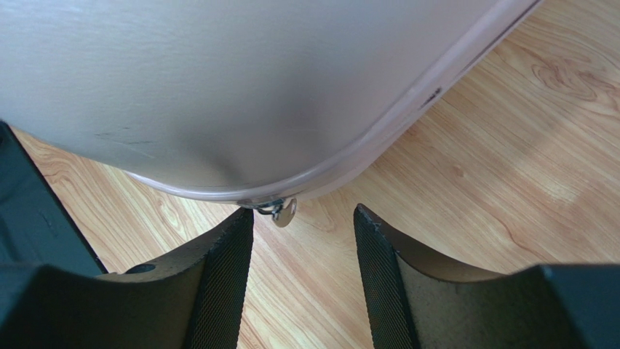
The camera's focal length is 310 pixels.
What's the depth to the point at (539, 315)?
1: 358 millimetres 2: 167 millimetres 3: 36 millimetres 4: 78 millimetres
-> 3: 36 millimetres
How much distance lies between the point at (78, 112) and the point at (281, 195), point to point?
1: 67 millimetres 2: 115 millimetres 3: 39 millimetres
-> 1: 67 millimetres
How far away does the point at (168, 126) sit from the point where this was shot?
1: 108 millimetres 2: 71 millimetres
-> 2: 71 millimetres
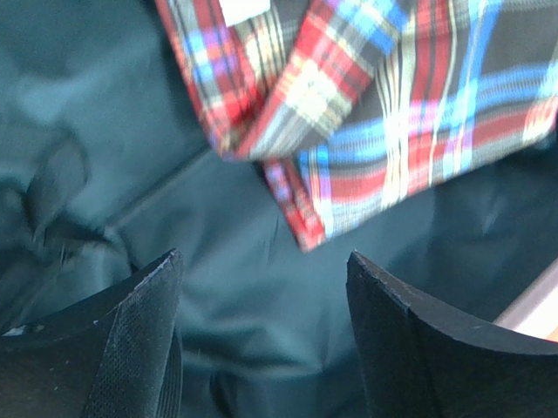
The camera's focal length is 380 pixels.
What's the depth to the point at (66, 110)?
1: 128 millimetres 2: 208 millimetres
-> 2: 208 millimetres
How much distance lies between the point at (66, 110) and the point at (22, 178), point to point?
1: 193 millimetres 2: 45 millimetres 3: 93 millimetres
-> 2: 45 millimetres
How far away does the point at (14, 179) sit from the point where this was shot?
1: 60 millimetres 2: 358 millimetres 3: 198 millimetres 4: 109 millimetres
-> 3: 198 millimetres
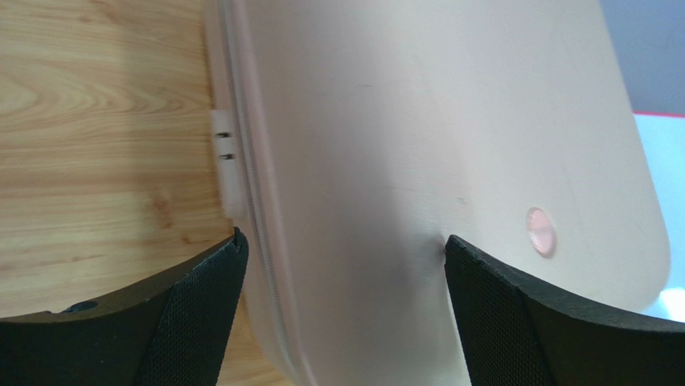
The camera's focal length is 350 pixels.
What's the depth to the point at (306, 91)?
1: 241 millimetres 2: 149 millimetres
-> 2: 149 millimetres
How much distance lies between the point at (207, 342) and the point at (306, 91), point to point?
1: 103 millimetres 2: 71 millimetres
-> 1: 103 millimetres
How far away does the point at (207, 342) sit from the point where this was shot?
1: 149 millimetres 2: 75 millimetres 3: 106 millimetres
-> 3: 106 millimetres
